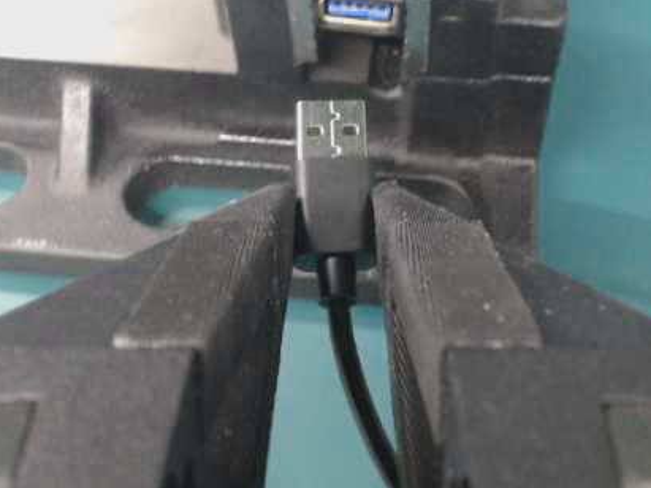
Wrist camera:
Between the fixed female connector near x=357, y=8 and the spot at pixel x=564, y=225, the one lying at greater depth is the spot at pixel x=564, y=225.
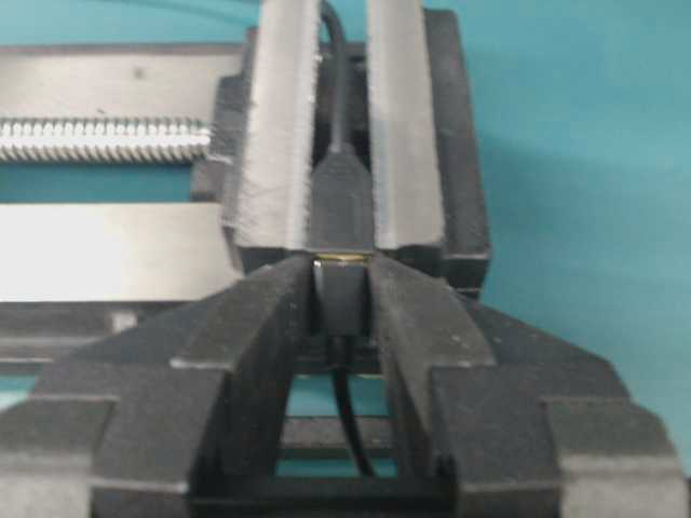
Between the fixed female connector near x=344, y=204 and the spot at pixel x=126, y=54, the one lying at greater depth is the spot at pixel x=126, y=54.
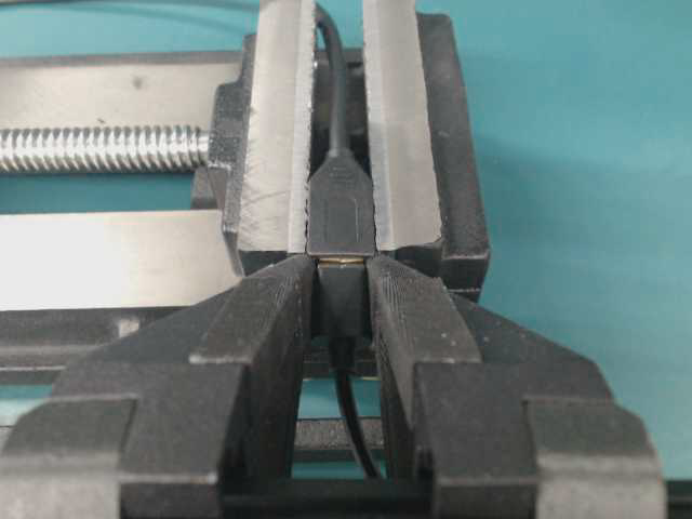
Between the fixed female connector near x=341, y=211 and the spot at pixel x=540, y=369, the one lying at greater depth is the fixed female connector near x=341, y=211.
